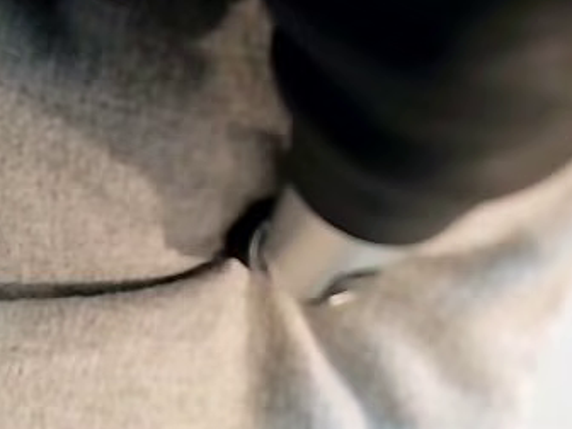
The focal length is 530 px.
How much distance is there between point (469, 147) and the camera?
0.223 feet

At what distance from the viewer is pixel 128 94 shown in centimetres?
7.6

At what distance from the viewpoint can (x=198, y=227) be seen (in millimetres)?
88

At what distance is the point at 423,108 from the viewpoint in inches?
2.49

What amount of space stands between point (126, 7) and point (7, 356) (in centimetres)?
5.3

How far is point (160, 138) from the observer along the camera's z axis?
79 mm

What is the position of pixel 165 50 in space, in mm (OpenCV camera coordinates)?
(-18, -25, 78)

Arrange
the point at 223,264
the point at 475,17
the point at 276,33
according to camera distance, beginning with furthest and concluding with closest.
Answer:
the point at 223,264 → the point at 276,33 → the point at 475,17

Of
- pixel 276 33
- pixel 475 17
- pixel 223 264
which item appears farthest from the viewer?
pixel 223 264

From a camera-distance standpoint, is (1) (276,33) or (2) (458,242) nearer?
(1) (276,33)

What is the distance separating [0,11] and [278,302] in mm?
66

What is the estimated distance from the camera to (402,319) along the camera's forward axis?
0.107 meters

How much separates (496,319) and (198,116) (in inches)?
2.83

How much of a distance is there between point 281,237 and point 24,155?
4.3 centimetres

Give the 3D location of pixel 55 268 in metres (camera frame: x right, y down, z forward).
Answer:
(-0.033, 0.008, 0.073)

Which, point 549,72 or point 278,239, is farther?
point 278,239

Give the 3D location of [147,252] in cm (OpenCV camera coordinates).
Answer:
(-2.2, 0.6, 8.2)

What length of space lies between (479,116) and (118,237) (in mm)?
51

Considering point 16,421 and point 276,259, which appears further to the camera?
point 276,259

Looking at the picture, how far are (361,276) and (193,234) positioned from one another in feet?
0.111

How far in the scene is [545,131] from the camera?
67 millimetres

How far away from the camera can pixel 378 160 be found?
0.072 m

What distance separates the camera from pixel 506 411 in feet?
0.375
